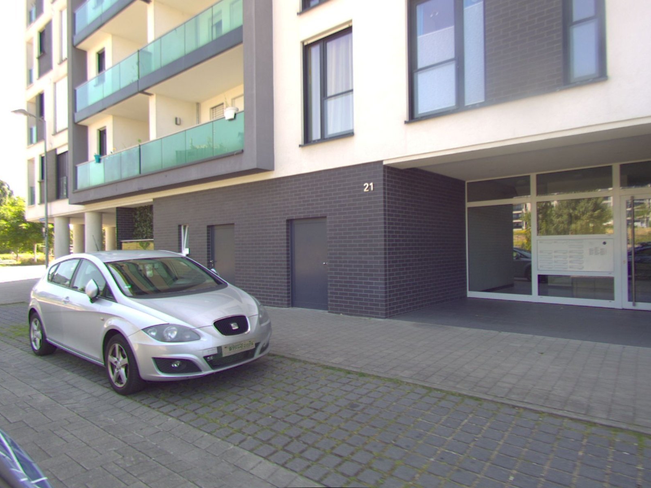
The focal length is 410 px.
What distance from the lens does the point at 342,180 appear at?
8.29 meters

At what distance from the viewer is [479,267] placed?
1126cm

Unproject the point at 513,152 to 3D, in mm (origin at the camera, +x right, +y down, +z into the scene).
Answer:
(3518, -1660, 7562)

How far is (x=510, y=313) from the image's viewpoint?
7.81 m

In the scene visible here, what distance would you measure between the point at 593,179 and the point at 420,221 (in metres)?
6.80

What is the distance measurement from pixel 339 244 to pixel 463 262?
3.86m

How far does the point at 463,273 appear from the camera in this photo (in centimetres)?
1023

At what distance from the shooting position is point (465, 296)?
10.3 m

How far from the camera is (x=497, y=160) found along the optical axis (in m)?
8.32

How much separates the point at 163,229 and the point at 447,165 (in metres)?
8.58

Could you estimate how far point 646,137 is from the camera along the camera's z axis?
6637 millimetres

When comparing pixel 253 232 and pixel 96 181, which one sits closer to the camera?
pixel 253 232

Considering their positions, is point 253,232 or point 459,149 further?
point 253,232

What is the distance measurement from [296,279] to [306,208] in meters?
1.62

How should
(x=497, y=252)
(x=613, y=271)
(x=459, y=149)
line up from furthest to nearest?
(x=497, y=252), (x=613, y=271), (x=459, y=149)

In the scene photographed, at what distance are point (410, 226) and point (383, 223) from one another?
0.96 m

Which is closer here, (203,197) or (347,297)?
(347,297)

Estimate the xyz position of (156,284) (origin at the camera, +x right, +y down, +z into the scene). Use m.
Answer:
(-2.59, 0.61, 6.26)

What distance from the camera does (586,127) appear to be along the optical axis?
571cm

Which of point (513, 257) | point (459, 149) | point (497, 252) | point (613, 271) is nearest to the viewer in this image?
point (459, 149)

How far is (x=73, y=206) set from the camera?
1668 centimetres

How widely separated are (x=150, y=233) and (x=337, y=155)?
28.1 ft

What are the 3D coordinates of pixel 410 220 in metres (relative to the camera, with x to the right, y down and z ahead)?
(1.76, -0.47, 8.39)
